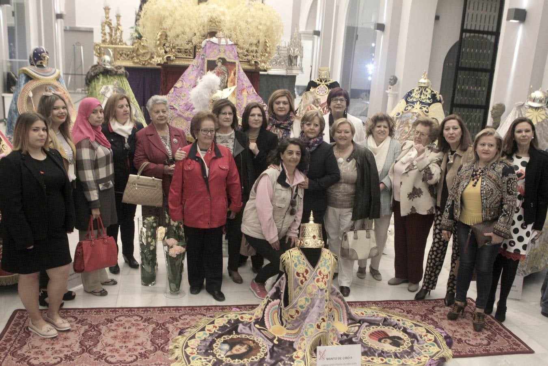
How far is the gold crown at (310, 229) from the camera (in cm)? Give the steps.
Opposite edges: (311, 210), (311, 248)
Physical size ≈ 25.4 cm
Apparent size = 248 − 210 = 38 px
Focal length ≈ 490 px
Depth = focal length × physical size / apparent size = 490 × 25.4 / 38 = 327.5 cm
